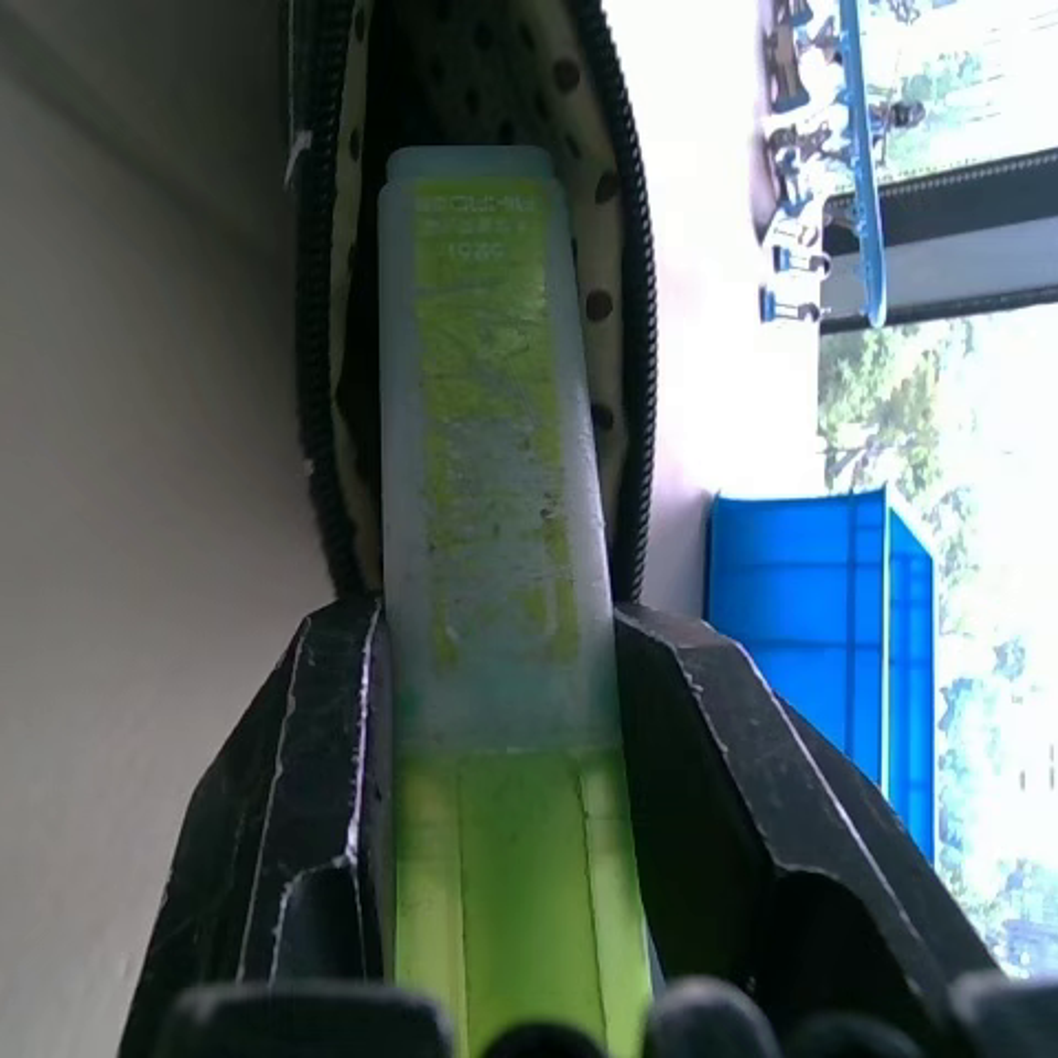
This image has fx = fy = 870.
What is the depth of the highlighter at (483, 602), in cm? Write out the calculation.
True span: about 2.3 cm
Endpoints: (387, 604), (611, 601)
Span in pixels = sqrt((611 - 387)^2 + (604 - 601)^2) = 224 px
Depth = focal length * true span / span in pixels = 870 * 2.3 / 224 = 8.9 cm
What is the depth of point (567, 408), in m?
0.097
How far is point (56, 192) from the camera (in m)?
0.140
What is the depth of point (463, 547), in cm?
9.1
